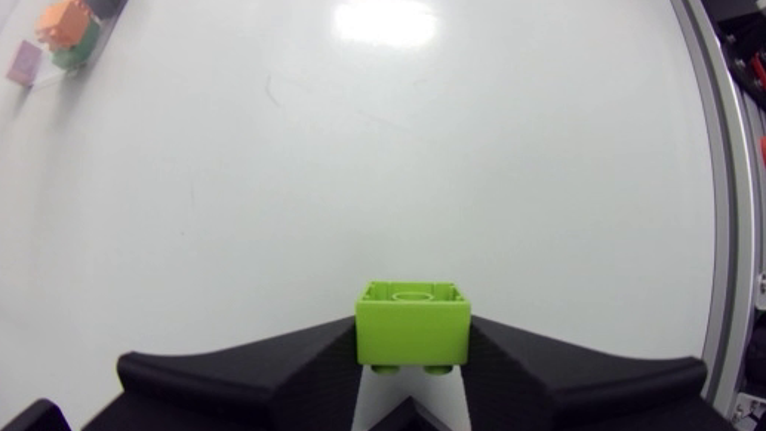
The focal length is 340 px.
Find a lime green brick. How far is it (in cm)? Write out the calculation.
Location: (414, 314)
Edge pixels: (356, 324), (468, 324)
Size in the image = 468 - 356 = 112 px
Physical size ~ 3.2 cm
Distance = focal length * physical size / size in the image = 340 * 3.2 / 112 = 9.7 cm
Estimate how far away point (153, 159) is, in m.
0.14
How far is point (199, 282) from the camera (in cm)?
13.6
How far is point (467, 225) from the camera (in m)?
0.15
